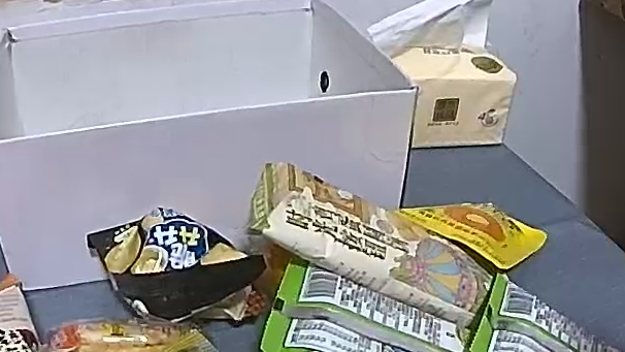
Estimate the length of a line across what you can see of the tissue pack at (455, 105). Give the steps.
Actual size ≈ 9.2 cm
Edges: (453, 47), (458, 146)
Size in pixels = √((458 - 453)² + (146 - 47)²) = 99 px
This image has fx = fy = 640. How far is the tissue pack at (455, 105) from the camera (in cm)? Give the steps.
Distance = focal length · actual size / size in pixels = 640 · 9.2 / 99 = 59.5 cm
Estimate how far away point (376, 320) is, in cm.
32.8
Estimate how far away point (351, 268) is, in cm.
34.5
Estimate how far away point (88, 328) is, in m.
0.316
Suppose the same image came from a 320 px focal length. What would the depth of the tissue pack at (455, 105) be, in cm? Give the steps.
Distance = focal length · actual size / size in pixels = 320 · 9.2 / 99 = 29.7 cm
